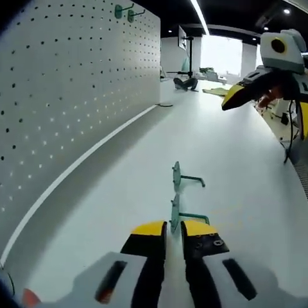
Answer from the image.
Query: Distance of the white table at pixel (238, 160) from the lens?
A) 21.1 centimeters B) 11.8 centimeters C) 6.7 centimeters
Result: A
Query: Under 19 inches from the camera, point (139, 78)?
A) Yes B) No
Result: A
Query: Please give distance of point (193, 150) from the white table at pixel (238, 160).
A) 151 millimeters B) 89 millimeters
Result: B
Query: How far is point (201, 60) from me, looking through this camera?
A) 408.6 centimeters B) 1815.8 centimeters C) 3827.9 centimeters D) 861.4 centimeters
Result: A
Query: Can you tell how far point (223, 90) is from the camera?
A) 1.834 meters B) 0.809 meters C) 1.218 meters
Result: B
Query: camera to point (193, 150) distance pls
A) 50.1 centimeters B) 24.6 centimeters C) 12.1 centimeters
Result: B
